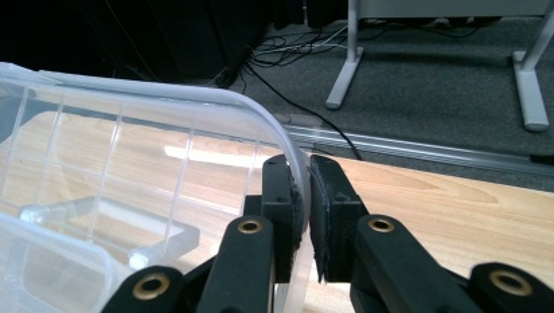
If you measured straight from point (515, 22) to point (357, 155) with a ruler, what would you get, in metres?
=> I'd say 1.239 metres.
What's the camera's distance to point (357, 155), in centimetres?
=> It's 116.6 centimetres away.
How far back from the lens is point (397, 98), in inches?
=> 52.6 inches or so.
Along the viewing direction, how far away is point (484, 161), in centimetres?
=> The camera is 104.7 centimetres from point (484, 161).
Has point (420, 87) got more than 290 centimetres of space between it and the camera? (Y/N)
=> N
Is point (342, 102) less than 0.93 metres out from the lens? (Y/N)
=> N
